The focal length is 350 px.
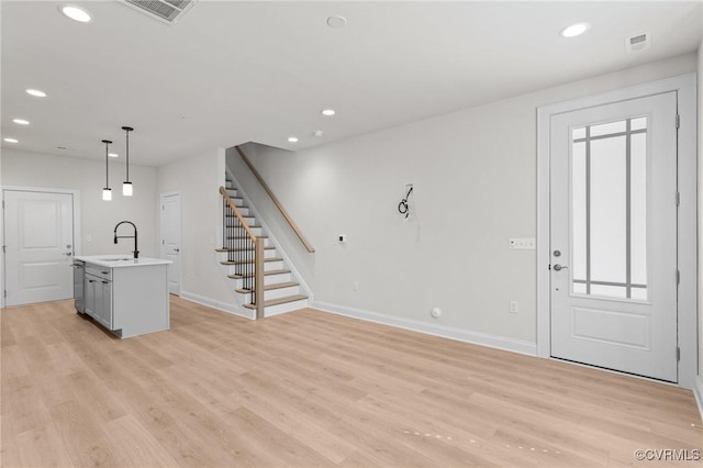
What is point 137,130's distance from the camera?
4750 millimetres

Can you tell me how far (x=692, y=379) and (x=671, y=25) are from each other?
8.71 ft

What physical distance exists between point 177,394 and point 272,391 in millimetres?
742

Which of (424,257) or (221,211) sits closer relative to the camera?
(424,257)

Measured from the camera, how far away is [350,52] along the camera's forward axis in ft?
8.87

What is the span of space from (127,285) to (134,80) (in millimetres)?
2446

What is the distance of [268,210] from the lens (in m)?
6.70

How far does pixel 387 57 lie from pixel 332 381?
108 inches

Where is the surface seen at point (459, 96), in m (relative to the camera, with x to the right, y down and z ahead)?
(1.12, -1.43, 3.60)

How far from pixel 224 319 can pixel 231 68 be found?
11.5ft

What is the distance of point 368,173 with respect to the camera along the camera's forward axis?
496cm

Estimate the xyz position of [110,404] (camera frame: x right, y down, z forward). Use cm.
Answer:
(-179, 127, 258)

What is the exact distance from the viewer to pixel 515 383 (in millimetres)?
2906

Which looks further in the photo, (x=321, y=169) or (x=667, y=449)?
(x=321, y=169)

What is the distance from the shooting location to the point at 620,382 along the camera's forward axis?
291 cm

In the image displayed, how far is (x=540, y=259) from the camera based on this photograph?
347cm

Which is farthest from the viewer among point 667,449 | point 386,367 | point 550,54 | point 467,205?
point 467,205

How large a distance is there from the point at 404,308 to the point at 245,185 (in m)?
4.48

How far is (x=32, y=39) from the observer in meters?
2.48

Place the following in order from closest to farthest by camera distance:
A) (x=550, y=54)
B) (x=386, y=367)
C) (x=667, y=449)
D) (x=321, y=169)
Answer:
(x=667, y=449), (x=550, y=54), (x=386, y=367), (x=321, y=169)

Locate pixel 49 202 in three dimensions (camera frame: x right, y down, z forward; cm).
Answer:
(-537, -56, 619)

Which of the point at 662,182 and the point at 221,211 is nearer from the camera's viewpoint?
the point at 662,182

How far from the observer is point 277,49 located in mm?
2662
